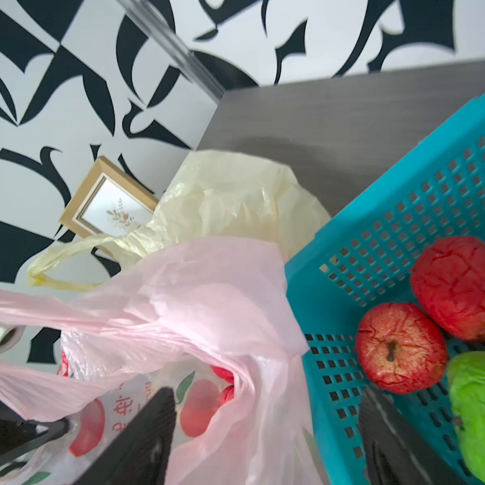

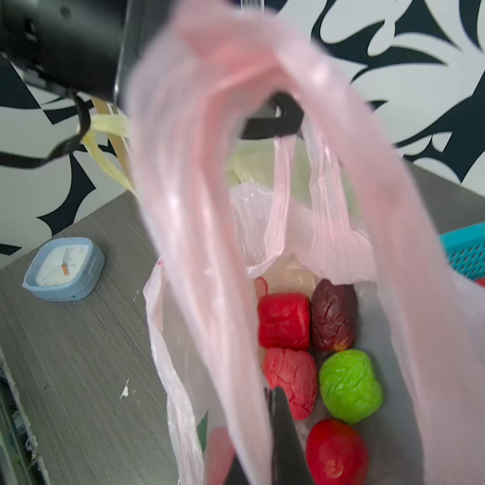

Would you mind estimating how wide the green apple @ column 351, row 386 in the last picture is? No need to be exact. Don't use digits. five centimetres
